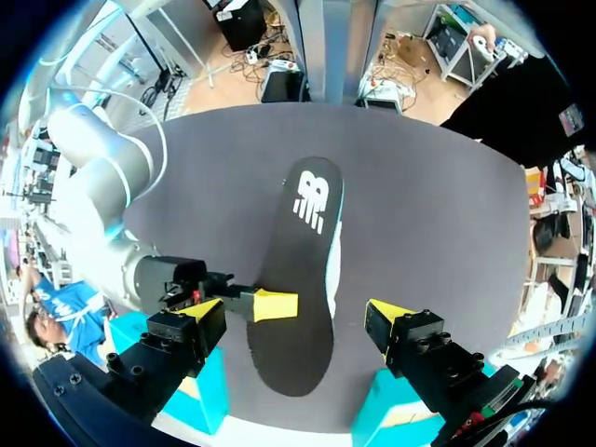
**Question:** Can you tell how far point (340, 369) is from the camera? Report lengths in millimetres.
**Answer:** 385 mm.

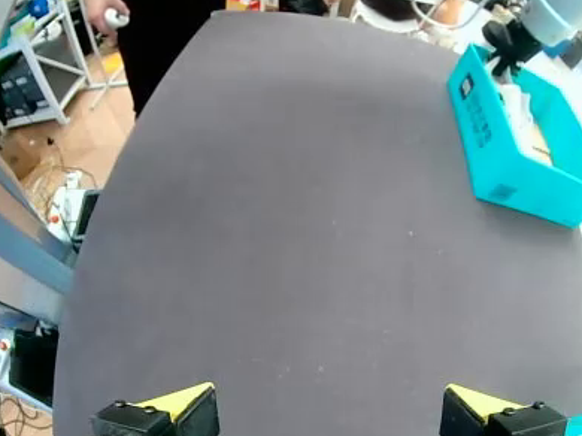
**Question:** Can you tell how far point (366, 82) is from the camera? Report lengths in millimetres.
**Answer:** 634 mm.

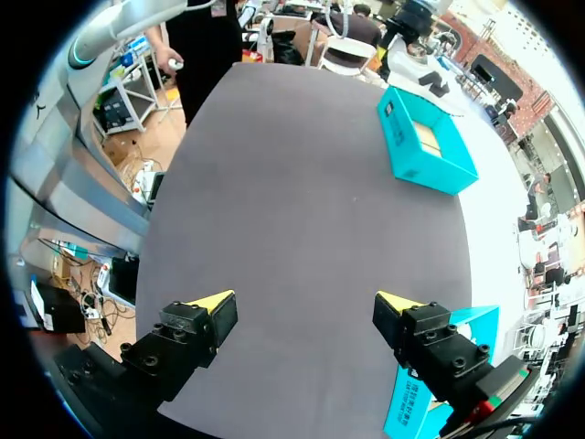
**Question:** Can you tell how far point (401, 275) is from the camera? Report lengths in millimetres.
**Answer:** 425 mm.

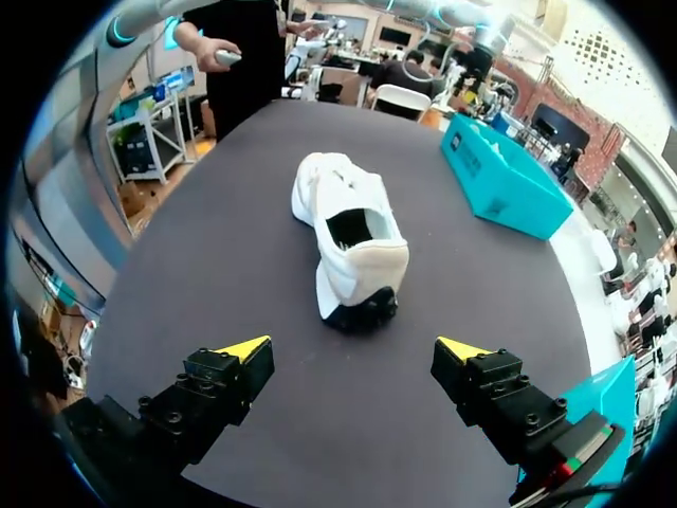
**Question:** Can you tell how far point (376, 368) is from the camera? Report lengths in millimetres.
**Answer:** 224 mm.

